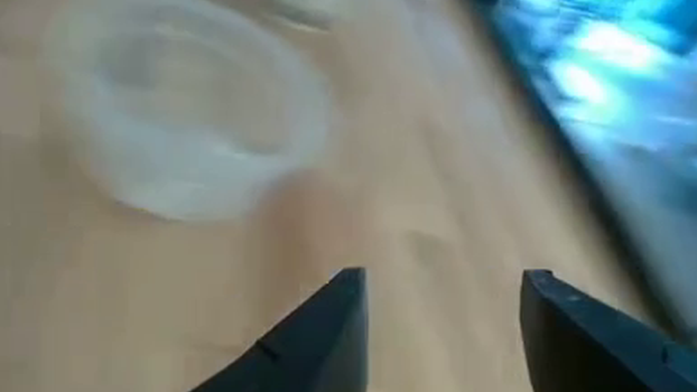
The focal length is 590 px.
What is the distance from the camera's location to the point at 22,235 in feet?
0.70

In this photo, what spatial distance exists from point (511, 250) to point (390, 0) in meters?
0.28

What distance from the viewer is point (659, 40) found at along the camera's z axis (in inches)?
129.71

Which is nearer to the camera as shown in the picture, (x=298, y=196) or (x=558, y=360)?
(x=558, y=360)

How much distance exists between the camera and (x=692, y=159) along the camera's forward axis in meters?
2.91

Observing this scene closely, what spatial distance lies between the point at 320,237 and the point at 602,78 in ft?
10.57

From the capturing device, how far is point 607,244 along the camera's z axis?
0.42 metres

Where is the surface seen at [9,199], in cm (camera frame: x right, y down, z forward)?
(-12.3, 0.1, 22.2)

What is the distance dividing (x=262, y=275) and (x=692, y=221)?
2.64m

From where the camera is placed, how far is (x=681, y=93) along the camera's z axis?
10.705 feet

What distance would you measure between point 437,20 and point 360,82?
0.20m

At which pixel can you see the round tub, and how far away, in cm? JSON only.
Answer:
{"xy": [190, 120], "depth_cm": 29.8}

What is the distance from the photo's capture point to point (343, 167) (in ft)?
1.09

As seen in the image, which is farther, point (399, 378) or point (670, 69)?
point (670, 69)

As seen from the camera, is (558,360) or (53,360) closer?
(558,360)

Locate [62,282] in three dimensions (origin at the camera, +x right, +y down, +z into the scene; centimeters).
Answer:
(-9.8, 3.0, 21.0)

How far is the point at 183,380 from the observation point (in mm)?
207

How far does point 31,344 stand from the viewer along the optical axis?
192 mm
